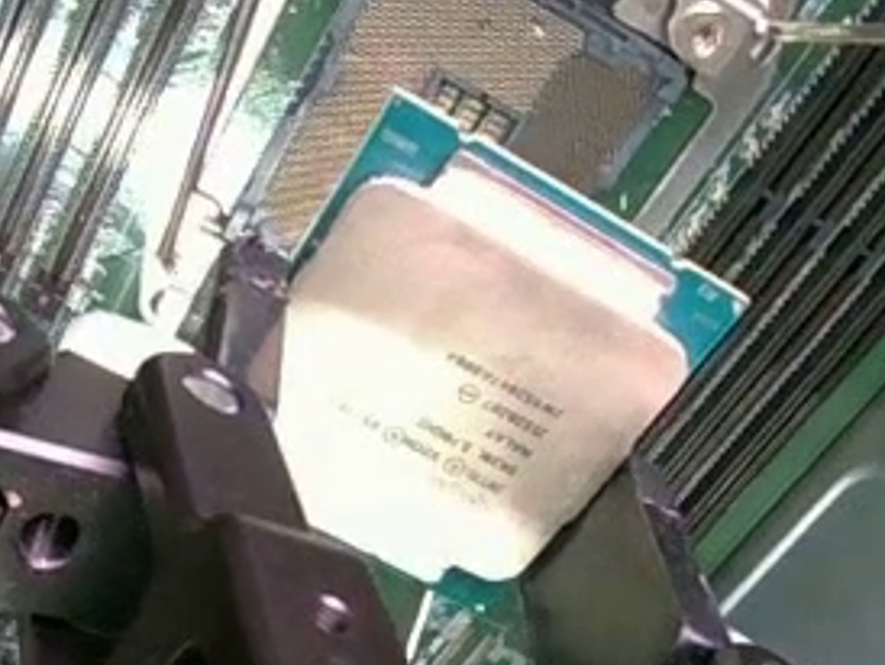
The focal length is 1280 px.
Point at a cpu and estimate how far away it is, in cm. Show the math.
Position in the image: (499, 353)
Edges: (298, 266), (620, 464)
Size in the image = sqrt((620 - 298)**2 + (464 - 266)**2) = 378 px
True size ~ 4.3 cm
Depth = focal length * true size / size in the image = 1280 * 4.3 / 378 = 14.6 cm
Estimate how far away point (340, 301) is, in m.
0.139
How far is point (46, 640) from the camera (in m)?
0.114
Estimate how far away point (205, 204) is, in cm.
20.9
